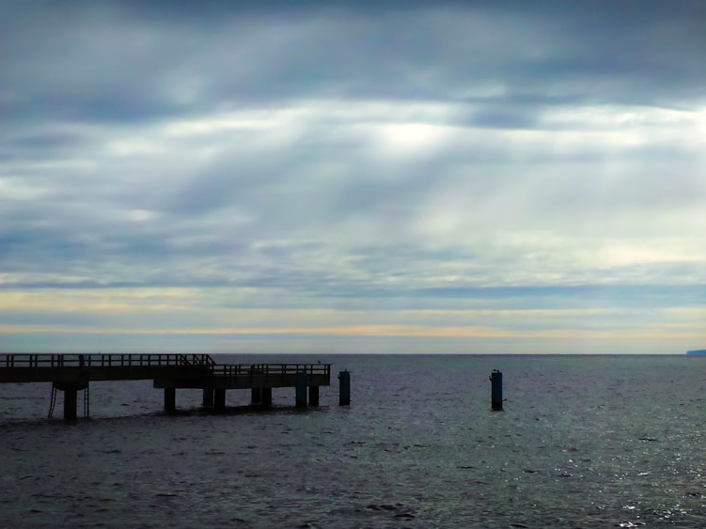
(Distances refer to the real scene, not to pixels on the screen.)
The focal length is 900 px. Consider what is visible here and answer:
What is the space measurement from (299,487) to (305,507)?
4.41m

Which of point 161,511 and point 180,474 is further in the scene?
point 180,474

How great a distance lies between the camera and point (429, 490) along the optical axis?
35.1m

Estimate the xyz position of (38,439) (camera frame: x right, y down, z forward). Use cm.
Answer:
(-1756, 975, 5021)

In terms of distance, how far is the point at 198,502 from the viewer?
104 feet

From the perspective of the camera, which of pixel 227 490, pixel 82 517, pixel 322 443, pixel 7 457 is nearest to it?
pixel 82 517

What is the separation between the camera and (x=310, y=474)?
3908 centimetres

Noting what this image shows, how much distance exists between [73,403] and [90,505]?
31411mm

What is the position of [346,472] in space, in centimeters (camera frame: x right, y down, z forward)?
(-29, 918, 3987)

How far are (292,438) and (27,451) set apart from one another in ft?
49.0

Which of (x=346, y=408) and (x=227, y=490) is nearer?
(x=227, y=490)

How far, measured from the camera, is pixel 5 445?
1851 inches

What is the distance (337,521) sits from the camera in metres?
28.9

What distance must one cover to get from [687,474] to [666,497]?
695cm

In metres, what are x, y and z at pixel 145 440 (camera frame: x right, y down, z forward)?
(-11.70, 9.91, 50.78)

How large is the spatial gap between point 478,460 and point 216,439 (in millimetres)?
15756

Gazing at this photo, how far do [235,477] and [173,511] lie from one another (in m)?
7.75

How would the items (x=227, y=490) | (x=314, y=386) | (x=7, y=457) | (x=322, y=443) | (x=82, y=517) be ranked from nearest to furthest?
(x=82, y=517) < (x=227, y=490) < (x=7, y=457) < (x=322, y=443) < (x=314, y=386)

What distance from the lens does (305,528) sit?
2775cm

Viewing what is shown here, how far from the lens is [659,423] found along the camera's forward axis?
2699 inches

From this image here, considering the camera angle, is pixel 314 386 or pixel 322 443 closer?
pixel 322 443

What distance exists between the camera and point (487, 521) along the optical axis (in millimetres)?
29222

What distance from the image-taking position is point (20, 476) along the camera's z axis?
36644 mm
